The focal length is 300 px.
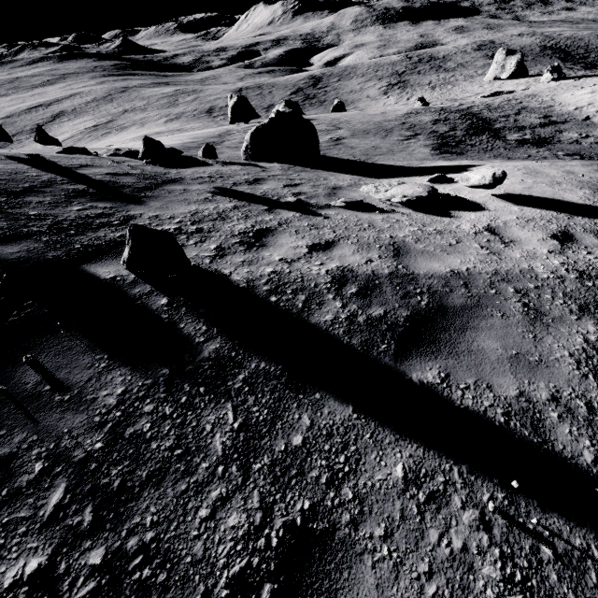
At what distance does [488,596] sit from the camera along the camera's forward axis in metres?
1.62

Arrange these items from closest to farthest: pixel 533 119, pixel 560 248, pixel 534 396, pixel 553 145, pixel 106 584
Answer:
1. pixel 106 584
2. pixel 534 396
3. pixel 560 248
4. pixel 553 145
5. pixel 533 119

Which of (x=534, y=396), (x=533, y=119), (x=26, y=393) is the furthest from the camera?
(x=533, y=119)

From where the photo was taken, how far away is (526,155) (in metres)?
14.5

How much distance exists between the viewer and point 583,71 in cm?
5716

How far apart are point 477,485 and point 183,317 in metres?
2.78

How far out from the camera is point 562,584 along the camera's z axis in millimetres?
1677

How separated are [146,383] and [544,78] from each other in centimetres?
6335

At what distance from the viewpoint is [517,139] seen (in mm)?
17500

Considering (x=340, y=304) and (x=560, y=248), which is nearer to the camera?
(x=340, y=304)

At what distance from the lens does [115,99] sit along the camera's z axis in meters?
75.5

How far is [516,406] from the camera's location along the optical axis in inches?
99.4

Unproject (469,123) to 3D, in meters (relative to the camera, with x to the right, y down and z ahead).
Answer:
(11.86, -12.19, 20.80)

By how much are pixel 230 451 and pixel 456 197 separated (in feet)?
24.9

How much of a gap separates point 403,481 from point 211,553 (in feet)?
4.16

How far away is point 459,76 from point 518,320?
81.6m

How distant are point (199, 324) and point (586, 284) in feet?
16.1

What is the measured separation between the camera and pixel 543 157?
46.9ft

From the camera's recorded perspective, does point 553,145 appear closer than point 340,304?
No

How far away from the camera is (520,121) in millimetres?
21141

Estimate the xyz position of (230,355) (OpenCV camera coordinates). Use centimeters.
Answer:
(-62, 51, 270)

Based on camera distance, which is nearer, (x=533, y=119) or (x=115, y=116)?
(x=533, y=119)

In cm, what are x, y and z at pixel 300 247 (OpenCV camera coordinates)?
(2, -76, 440)
